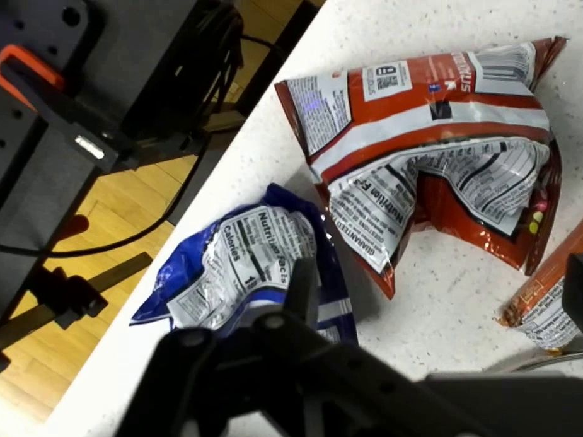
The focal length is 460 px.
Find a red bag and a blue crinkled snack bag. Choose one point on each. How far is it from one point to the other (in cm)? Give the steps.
Red bag: pixel (421, 130), depth ≈ 22.7 cm
Blue crinkled snack bag: pixel (225, 272), depth ≈ 25.4 cm
Gap across the image ≈ 12.6 cm
Depth gap = 25.4 - 22.7 = 2.7 cm
Distance = √(gap across the image² + depth gap²) = √(12.6² + 2.7²) = 12.9 cm
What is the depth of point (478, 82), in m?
0.23
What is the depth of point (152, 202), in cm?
123.5
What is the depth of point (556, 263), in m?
0.27
